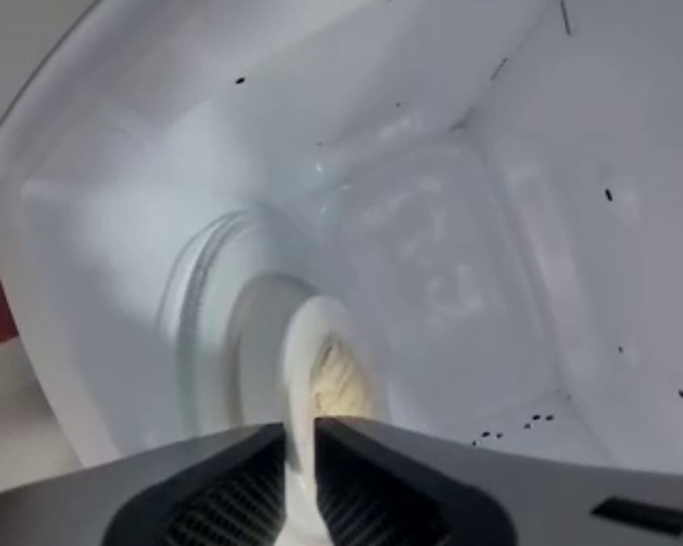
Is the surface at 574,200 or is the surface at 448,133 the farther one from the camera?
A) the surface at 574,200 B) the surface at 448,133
B
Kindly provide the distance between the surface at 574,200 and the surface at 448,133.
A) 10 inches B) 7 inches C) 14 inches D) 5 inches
D
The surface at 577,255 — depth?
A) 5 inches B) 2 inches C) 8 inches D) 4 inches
C
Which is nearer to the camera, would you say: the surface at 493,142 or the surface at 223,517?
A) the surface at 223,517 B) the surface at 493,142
A
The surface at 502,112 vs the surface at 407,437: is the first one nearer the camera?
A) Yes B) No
B
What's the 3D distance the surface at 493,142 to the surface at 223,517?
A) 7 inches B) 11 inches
B
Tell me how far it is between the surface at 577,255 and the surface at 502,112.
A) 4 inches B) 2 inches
A
